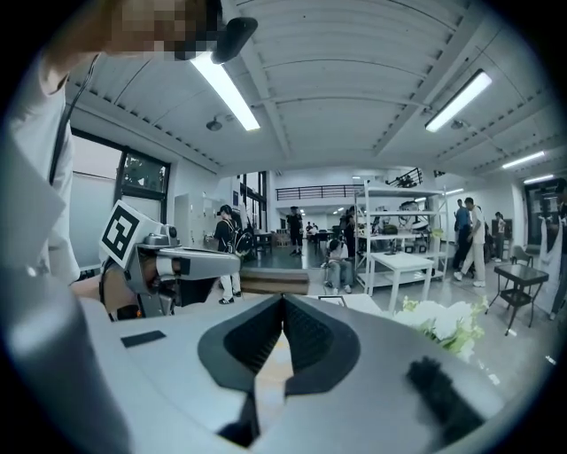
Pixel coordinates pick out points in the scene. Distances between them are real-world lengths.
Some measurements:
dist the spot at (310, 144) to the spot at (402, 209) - 236 cm.
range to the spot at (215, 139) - 200 cm.
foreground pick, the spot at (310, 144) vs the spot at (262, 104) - The spot at (262, 104).
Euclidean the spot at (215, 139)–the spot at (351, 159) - 274 cm.
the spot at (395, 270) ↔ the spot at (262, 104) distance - 264 cm.
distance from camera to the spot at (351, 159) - 252 cm.
